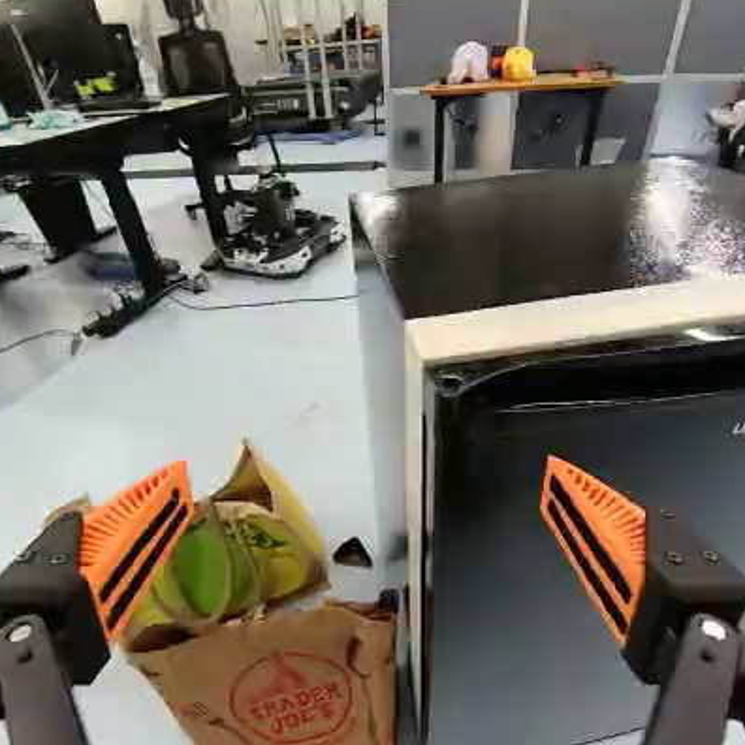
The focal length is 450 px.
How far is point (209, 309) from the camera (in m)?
1.993
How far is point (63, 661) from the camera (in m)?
0.101
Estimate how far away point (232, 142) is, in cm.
248.9
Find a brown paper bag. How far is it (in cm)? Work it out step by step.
Location: (283, 695)
Edge pixels: (158, 692), (394, 692)
Size in the image = 394 - 158 = 236 px
Real size: about 32.1 cm
Distance from the camera = focal length * real size / size in the image = 450 * 32.1 / 236 = 61.2 cm
